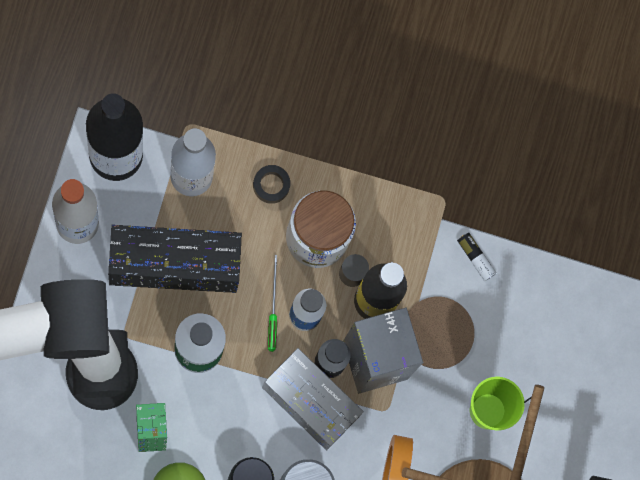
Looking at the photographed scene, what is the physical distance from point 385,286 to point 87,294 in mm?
534

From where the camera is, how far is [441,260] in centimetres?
331.1

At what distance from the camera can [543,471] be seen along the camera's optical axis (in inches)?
128.69

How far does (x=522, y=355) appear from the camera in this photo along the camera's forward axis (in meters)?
3.30

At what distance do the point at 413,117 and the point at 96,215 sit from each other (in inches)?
38.78

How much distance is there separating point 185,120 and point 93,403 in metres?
0.91

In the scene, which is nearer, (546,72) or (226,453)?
(226,453)

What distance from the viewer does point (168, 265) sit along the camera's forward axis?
318.2 centimetres

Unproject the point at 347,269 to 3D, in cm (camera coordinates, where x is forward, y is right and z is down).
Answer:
(324.5, 3.8, 4.1)

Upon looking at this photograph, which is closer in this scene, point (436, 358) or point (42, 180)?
point (436, 358)

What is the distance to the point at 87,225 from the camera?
3.17 m

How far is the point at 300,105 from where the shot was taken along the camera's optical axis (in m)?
4.02

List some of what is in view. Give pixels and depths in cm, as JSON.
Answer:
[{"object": "cylinder", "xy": [353, 270], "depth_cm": 324.5}, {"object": "box", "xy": [312, 399], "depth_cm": 319.0}]

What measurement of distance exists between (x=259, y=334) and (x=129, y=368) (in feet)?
0.63

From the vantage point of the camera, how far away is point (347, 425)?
10.458 ft

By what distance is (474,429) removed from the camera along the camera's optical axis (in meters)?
3.27

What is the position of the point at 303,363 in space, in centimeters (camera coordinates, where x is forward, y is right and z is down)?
(319.8, -2.3, 16.9)

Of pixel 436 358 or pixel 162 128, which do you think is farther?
pixel 162 128
